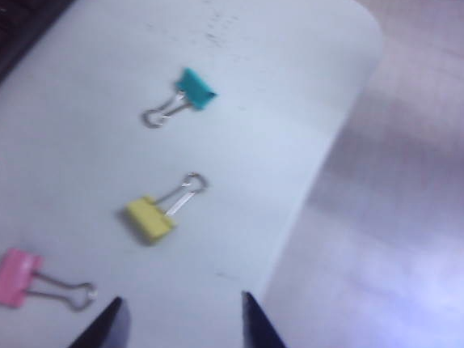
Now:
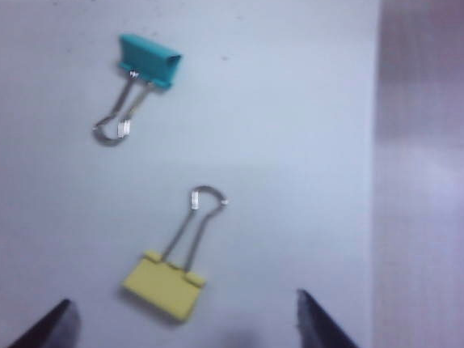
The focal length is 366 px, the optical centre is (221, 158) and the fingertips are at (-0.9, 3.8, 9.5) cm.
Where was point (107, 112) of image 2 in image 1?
[155, 107]
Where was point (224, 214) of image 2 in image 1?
[203, 194]
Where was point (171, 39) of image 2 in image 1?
[215, 83]
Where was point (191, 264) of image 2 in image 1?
[171, 213]
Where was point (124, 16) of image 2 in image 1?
[191, 58]
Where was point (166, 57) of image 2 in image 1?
[208, 91]
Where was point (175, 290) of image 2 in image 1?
[156, 223]
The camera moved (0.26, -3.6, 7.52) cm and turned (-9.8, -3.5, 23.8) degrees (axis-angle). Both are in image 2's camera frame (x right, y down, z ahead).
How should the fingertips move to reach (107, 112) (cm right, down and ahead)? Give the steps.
In image 1: (155, 107)
Lens distortion: small
With the camera's turn undone = (155, 107) rotated by (9.8, 3.5, -23.8) degrees = (147, 71)
Shift in y = 71 - 112 = -41 px
Pixels from centre = 71 - 158 = -87 px
Depth = (focal length × move down - pixels from centre × move ahead) / shift = (366 × (-3.6) - (-87) × 7.52) / (-41) = (-1317.6 - (-654.24)) / (-41) = -663.36 / (-41) = 16.2 cm
Right of the camera = (x - centre x) × depth / focal length = (107 - 221) × 16.2 / 366 = -5.0 cm
Down from the camera = (y - centre y) × depth / focal length = (112 - 158) × 16.2 / 366 = -2.0 cm
From the fingertips = (right, down, depth) - fingertips = (-5.0, -2.0, 16.2) - (-0.9, 3.8, 9.5) = (-4.1, -5.8, 6.7) cm
If I closed now, would that point be between the fingertips? no
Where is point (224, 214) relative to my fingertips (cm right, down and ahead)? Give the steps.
In image 1: (203, 194)
Lens distortion: small
With the camera's turn undone = (203, 194) rotated by (9.8, 3.5, -23.8) degrees = (228, 133)
Shift in y = 133 - 214 = -81 px
Pixels from centre = 133 - 158 = -25 px
Depth = (focal length × move down - pixels from centre × move ahead) / shift = (366 × (-3.6) - (-25) × 7.52) / (-81) = (-1317.6 - (-188)) / (-81) = -1129.6 / (-81) = 13.9 cm
Right of the camera = (x - centre x) × depth / focal length = (224 - 221) × 13.9 / 366 = 0.1 cm
Down from the camera = (y - centre y) × depth / focal length = (214 - 158) × 13.9 / 366 = 2.1 cm
From the fingertips = (right, down, depth) - fingertips = (0.1, 2.1, 13.9) - (-0.9, 3.8, 9.5) = (1.0, -1.7, 4.4) cm
If I closed now, would that point be between the fingertips? no
